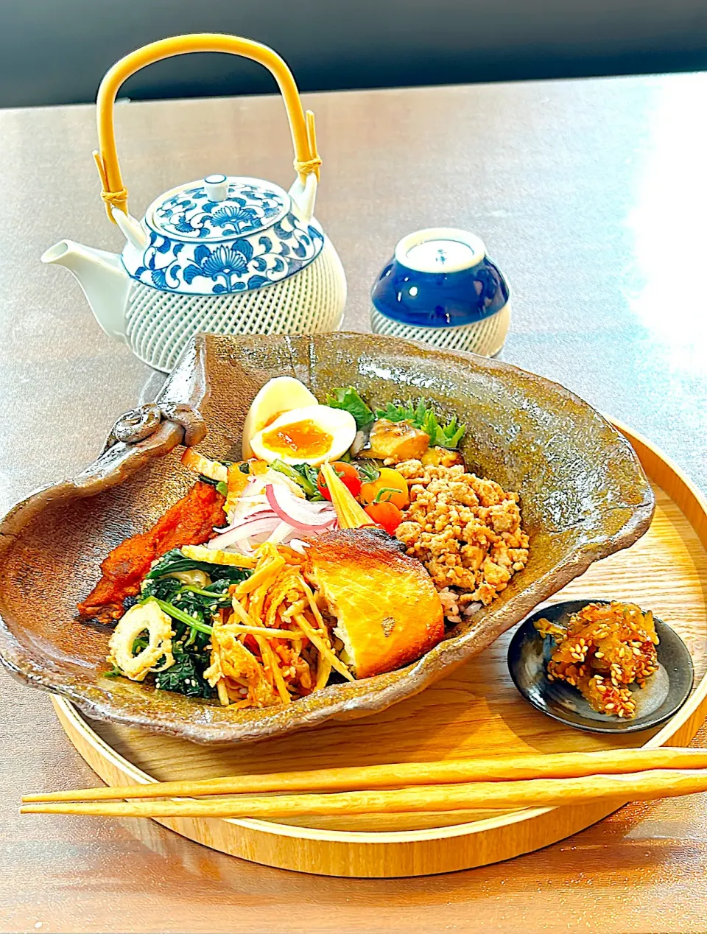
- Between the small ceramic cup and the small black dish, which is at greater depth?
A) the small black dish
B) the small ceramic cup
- B)
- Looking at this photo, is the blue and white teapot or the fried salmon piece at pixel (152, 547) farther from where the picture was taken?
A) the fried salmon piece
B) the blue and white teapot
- B)
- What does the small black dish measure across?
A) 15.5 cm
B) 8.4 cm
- B)
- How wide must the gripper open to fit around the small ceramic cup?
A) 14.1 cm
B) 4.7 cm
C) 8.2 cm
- C)
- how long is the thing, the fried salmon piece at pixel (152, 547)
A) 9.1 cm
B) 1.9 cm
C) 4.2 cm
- A)
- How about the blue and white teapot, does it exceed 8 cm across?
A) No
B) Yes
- B)
